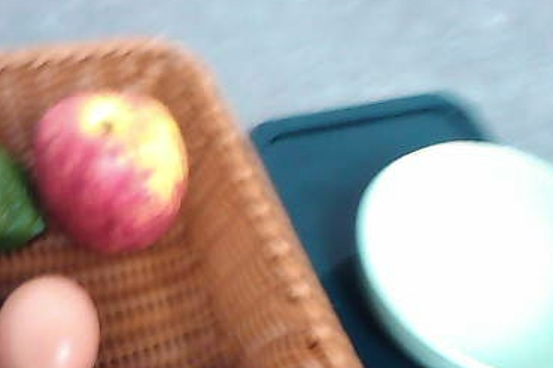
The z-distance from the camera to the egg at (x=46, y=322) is 28.5 cm.
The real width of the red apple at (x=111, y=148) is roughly 6.9 cm.
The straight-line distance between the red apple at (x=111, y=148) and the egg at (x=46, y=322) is 8.1 cm.
